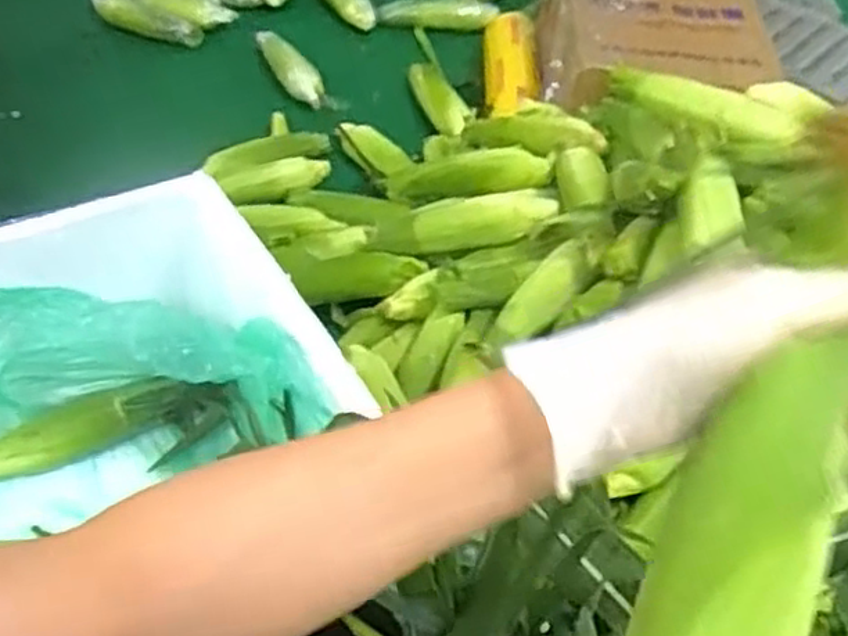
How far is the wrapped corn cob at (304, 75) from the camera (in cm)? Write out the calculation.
Opposite edges: (260, 31), (324, 108)
Physical size ≈ 17.5 cm
Apparent size = √((324 - 260)² + (108 - 31)²) = 100 px
Focal length ≈ 870 px
Distance = focal length · physical size / apparent size = 870 · 17.5 / 100 = 152.2 cm
